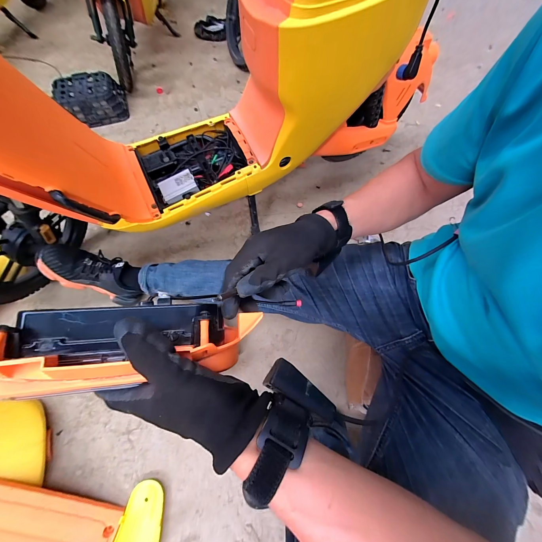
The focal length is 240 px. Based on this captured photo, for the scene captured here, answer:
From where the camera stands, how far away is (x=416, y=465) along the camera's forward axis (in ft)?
0.80

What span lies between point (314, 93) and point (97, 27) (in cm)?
134.8

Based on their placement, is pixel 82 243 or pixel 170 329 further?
pixel 82 243

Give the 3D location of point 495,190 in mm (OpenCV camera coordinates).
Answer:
(201, -72, 214)

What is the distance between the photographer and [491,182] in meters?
0.22

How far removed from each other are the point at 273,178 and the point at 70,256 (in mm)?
589

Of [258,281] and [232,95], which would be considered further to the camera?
[232,95]

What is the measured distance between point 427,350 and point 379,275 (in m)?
0.14

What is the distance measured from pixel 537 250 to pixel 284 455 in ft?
0.81

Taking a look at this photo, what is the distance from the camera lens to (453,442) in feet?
0.86

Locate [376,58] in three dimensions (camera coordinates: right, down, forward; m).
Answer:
(0.228, -0.461, 0.518)

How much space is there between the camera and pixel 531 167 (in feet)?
0.60

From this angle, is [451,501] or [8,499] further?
[8,499]

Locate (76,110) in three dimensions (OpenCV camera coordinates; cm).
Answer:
(-92.6, -76.2, 113.9)

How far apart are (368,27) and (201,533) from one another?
1.08m

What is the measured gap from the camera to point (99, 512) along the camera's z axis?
0.53 metres

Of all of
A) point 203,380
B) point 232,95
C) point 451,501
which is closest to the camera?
point 203,380

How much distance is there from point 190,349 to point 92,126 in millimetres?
1481

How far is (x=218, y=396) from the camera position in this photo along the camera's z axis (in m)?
0.18

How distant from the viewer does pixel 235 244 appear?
86.8 cm

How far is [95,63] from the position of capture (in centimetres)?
144.4

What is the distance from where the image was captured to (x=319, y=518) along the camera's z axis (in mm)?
156

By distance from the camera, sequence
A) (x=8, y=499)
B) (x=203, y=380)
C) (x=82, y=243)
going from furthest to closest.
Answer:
1. (x=82, y=243)
2. (x=8, y=499)
3. (x=203, y=380)
